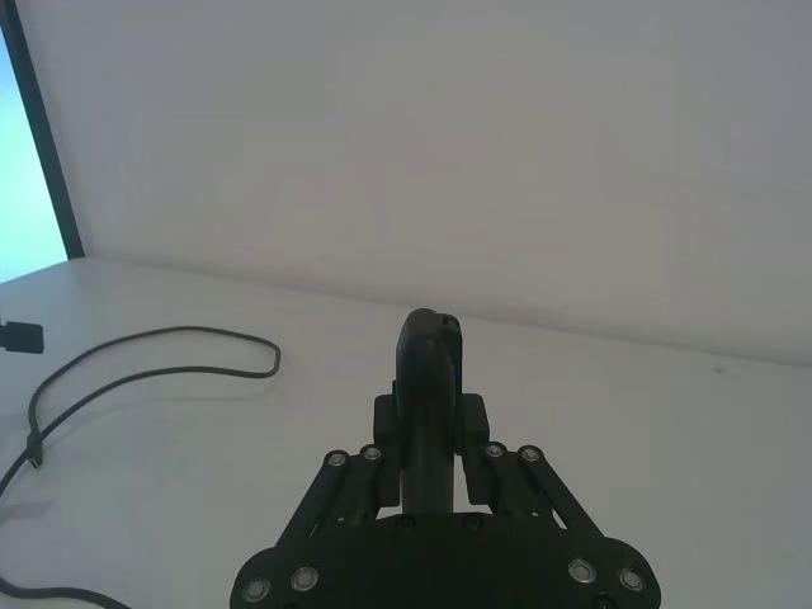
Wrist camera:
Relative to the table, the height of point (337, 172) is 5.9 inches.
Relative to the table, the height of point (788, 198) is 6.3 inches.
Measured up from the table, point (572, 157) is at 7.2 inches.
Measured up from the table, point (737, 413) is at 0.0 inches.
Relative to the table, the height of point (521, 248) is 3.3 inches.
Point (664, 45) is 11.1 inches above the table.
